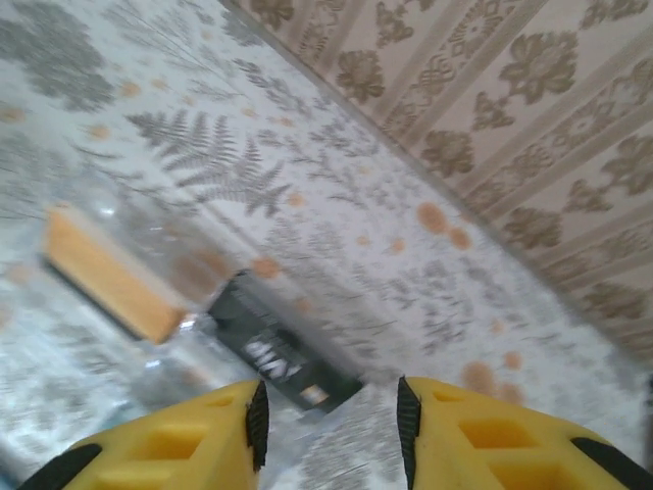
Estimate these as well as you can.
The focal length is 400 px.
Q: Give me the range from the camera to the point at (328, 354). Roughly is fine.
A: around 21 centimeters
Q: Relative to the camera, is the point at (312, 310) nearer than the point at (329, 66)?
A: yes
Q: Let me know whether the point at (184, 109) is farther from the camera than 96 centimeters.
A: no
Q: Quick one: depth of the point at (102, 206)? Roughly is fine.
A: around 31 centimeters
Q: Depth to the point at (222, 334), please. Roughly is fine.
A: around 22 centimeters
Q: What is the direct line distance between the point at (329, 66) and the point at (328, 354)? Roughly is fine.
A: around 39 centimeters
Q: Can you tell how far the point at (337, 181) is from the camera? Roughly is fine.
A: around 42 centimeters
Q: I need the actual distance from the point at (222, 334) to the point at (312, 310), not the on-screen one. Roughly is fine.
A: around 14 centimeters
